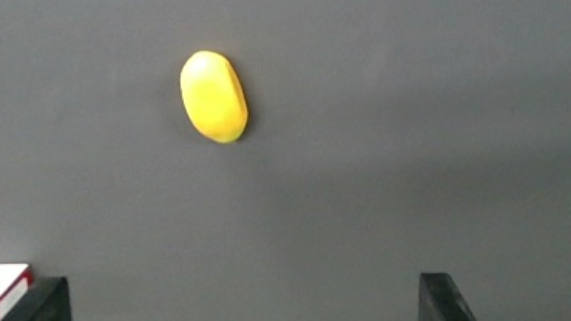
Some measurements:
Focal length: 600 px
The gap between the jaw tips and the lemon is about 14.0 inches.
